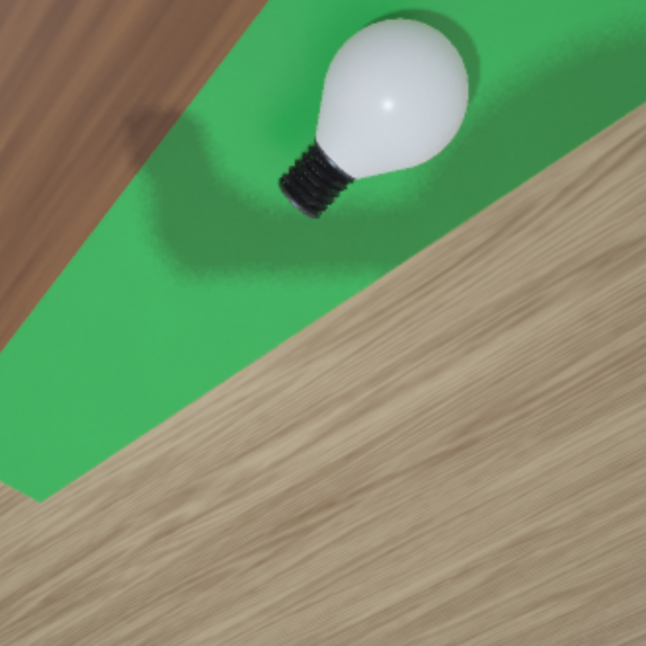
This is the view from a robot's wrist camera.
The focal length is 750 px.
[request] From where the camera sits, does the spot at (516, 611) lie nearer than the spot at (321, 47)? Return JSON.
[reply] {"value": false}
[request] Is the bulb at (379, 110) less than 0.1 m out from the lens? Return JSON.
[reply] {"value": false}
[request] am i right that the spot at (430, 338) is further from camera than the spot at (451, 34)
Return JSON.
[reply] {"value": true}
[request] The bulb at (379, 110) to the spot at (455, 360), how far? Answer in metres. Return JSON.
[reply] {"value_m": 1.36}
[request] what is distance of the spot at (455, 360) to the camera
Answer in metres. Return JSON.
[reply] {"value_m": 1.49}
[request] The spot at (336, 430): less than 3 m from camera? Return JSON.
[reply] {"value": true}
